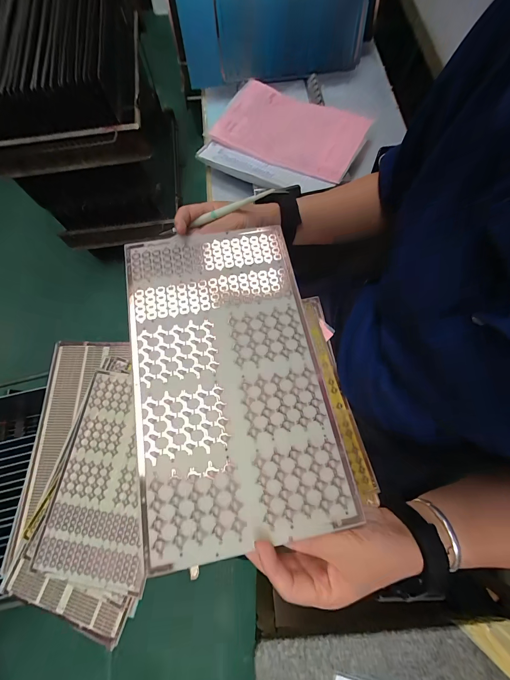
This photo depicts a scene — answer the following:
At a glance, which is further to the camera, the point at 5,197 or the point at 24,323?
the point at 24,323

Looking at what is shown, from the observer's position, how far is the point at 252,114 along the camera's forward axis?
0.625m

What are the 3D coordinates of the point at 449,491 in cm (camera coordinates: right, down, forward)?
(20.7, 16.2, 29.0)

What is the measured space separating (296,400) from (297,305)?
103 millimetres

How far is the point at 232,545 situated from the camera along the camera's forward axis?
22.1 cm

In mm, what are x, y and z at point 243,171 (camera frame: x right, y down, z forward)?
(-24, -339, 546)

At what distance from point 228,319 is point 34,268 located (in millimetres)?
1428

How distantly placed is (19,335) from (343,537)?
5.959 feet

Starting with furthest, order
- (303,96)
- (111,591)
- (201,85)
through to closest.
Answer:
(201,85), (303,96), (111,591)

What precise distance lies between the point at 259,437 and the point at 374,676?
375mm

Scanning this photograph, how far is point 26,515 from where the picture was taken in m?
0.442

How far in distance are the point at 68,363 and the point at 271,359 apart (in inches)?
17.38

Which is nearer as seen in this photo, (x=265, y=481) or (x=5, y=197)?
(x=265, y=481)

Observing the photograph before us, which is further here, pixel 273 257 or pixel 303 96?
pixel 303 96

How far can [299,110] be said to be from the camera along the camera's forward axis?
2.030 ft

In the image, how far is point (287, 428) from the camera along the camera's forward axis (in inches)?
10.02

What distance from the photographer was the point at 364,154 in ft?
1.936

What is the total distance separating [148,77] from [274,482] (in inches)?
46.27

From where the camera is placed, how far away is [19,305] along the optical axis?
1385 mm

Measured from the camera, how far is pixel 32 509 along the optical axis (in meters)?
0.445

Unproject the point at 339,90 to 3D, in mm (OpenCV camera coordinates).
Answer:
(217, -641, 700)

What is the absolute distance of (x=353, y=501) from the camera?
0.769ft

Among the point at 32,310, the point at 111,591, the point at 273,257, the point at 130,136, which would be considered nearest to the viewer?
the point at 273,257
